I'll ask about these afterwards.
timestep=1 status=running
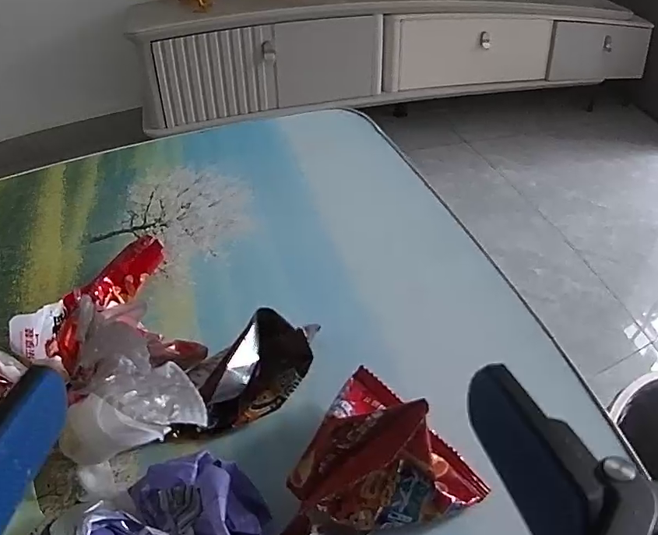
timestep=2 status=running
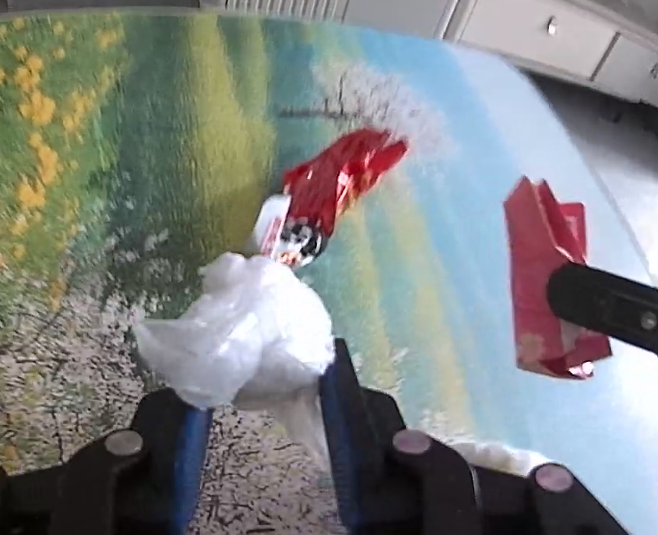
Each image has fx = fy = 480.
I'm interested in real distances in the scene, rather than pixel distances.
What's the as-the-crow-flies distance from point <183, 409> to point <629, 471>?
23.1 cm

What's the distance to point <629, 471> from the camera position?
19.7 cm

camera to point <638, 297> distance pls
11.9 cm

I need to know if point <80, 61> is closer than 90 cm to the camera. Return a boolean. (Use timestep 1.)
false

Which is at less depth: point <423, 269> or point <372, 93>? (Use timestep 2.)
point <423, 269>

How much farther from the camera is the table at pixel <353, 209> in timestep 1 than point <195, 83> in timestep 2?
6.5 cm

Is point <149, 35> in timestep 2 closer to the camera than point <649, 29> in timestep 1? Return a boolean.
true

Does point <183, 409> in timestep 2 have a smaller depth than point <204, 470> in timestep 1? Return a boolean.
true

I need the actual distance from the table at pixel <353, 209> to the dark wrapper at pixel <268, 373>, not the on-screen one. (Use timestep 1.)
16.0 cm

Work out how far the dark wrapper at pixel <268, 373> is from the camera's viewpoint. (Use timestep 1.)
21.0 cm

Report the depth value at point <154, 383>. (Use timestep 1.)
17.0 cm

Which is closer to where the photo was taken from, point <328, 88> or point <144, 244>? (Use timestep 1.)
point <144, 244>

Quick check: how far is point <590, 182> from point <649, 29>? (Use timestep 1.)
80.4 cm

